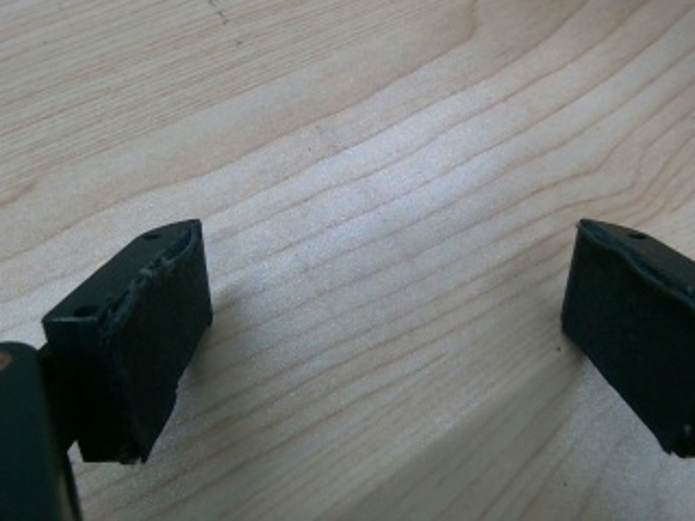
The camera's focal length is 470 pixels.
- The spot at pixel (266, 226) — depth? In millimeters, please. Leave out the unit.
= 111
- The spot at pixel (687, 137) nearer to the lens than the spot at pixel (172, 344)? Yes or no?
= no
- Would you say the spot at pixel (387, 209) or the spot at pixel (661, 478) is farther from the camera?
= spot at pixel (387, 209)
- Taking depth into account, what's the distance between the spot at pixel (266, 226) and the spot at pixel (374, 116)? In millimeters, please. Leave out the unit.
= 42
